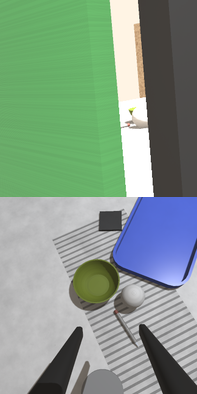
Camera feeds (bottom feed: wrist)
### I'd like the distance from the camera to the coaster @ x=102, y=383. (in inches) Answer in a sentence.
In camera coordinates, the coaster @ x=102, y=383 has a depth of 12.8 in.

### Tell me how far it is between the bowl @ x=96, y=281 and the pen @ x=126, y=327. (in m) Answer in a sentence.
The direct distance between the bowl @ x=96, y=281 and the pen @ x=126, y=327 works out to 0.140 m.

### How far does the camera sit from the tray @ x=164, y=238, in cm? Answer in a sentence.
From the viewpoint of this photo, the tray @ x=164, y=238 is 39.7 cm away.

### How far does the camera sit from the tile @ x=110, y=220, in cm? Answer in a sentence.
From the viewpoint of this photo, the tile @ x=110, y=220 is 42.9 cm away.

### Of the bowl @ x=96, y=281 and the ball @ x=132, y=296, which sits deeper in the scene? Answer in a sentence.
Of the bowl @ x=96, y=281 and the ball @ x=132, y=296, the one sitting further away is the bowl.

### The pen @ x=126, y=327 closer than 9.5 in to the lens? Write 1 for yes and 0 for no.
0

